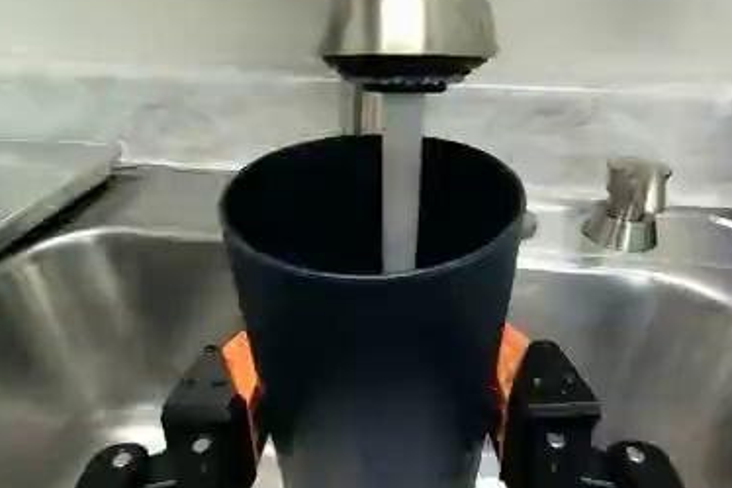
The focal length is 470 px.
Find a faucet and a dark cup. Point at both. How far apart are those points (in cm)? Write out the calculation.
Faucet: pixel (619, 222), depth ≈ 35.0 cm
Dark cup: pixel (376, 363), depth ≈ 9.8 cm
Offset across the image ≈ 18.7 cm
Depth offset = 35.0 - 9.8 = 25.2 cm
Total distance = √(offset across the image² + depth offset²) = √(18.7² + 25.2²) = 31.4 cm
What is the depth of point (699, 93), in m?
0.384
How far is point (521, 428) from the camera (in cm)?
12.7
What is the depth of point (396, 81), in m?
0.125
